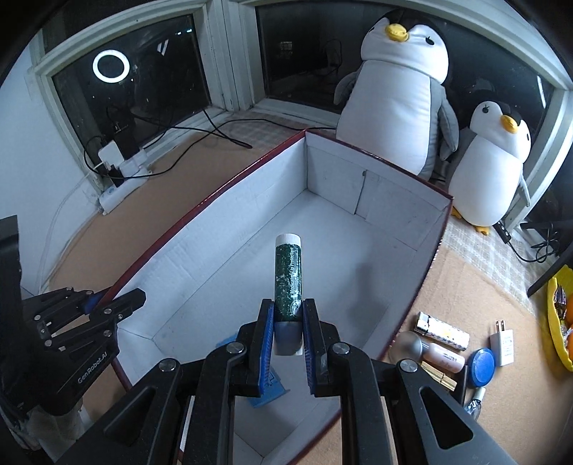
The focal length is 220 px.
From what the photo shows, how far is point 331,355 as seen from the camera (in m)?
0.075

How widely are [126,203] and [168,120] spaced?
25.8 cm

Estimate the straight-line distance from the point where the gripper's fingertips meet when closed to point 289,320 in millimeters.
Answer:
17

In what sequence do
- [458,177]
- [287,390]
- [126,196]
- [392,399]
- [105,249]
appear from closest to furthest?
[392,399], [287,390], [458,177], [105,249], [126,196]

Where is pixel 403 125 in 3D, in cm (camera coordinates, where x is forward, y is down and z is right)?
(23.4, -16.6, 15.5)

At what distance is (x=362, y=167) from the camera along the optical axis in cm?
22.6

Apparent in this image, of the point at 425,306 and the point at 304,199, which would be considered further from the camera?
the point at 304,199

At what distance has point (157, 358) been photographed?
184 mm

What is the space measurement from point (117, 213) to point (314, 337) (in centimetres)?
43.6

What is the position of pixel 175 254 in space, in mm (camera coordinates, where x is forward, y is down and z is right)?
(185, 5, -103)

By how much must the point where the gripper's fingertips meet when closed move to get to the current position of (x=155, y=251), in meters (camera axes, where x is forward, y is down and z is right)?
(0.033, -0.034, -0.113)

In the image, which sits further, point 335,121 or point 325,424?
point 335,121

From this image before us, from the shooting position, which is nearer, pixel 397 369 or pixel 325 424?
pixel 397 369

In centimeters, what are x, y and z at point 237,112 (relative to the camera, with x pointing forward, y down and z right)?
(51.2, -37.5, -13.8)

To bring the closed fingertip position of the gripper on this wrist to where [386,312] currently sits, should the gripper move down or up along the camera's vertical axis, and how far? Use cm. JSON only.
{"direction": "down", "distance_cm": 3.2}

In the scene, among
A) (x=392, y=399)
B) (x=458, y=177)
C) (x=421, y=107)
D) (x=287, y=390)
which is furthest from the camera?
(x=458, y=177)

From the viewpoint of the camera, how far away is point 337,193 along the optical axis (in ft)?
0.936

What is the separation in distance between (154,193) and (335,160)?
1.057 ft

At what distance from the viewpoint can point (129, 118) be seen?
1.000 ft

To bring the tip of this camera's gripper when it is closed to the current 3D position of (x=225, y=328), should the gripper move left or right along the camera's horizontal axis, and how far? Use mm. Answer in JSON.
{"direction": "left", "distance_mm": 67}

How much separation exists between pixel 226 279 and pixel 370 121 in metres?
0.288

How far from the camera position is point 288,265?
4.80 inches

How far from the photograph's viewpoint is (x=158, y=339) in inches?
8.26

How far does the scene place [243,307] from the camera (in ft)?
0.757

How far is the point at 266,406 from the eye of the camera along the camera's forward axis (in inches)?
6.80

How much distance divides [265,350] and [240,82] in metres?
0.606

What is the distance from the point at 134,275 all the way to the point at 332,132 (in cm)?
44.4
